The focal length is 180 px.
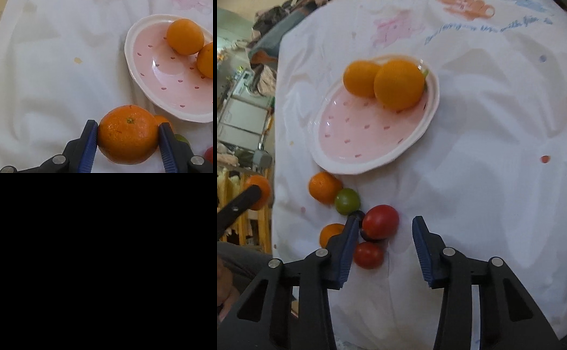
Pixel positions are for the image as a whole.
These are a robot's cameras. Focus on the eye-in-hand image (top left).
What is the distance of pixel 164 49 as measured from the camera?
278mm

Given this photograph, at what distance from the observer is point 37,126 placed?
0.642 ft

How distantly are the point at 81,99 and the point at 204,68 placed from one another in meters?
0.19

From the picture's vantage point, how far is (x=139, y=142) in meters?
0.10

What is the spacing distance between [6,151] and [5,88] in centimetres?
9.3

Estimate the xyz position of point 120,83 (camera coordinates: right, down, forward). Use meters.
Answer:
(0.018, -0.004, 0.231)

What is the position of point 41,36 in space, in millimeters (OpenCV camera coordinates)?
(-97, -73, 245)

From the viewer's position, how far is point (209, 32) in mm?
281

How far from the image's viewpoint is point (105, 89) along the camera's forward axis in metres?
0.22

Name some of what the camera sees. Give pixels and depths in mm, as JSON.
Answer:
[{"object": "pink plate", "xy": [135, 72], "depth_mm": 225}, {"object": "large orange mandarin", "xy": [128, 134], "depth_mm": 103}]

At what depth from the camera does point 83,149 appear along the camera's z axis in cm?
8.9

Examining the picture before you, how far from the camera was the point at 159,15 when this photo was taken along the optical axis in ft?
0.92

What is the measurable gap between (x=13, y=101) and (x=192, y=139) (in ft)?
0.81

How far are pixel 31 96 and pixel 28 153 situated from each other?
0.07 m

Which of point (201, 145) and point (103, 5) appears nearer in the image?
point (201, 145)

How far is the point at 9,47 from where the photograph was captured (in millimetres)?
257

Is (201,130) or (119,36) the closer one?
(201,130)

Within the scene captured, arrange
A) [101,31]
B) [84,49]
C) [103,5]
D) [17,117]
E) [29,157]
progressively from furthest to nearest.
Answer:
[103,5] → [101,31] → [84,49] → [17,117] → [29,157]
